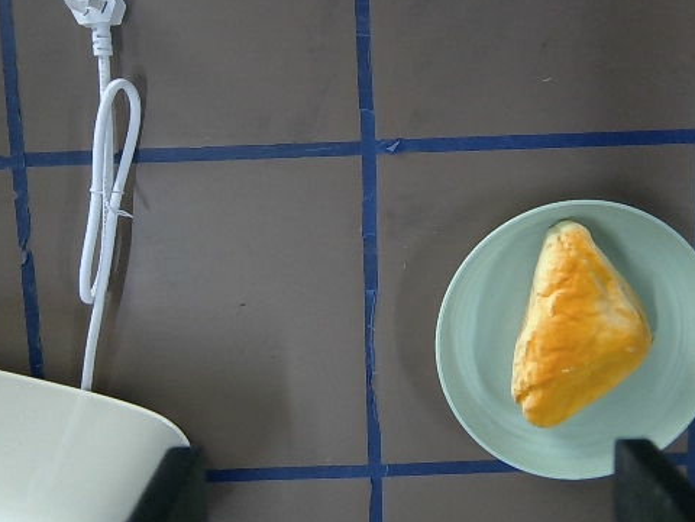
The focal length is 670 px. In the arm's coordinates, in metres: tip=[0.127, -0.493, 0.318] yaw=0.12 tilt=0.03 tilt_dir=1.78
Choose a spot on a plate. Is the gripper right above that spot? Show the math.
Plate: at (659, 400)
Where the gripper would land: (374, 265)
Error right in the picture ≈ 0.202 m
Error up in the picture ≈ -0.100 m
Picture right, in the arm's axes = (cos(yaw), sin(yaw)) = (cos(0.12), sin(0.12)) = (0.993, 0.120)
Picture up, in the arm's axes = (-sin(yaw), cos(yaw)) = (-0.120, 0.993)
Move = error right · picture right + error up · picture up = 0.202 · (0.993, 0.120) + (-0.100) · (-0.120, 0.993) = (0.213, -0.075) m
Target = tip + move = (0.127, -0.493) + (0.213, -0.075) = (0.340, -0.568) m
Length of the move = √(0.213² + (-0.075)²) = 0.226 m
Lined up (within 0.02 m)? 0.226 ≥ 0.02, so no
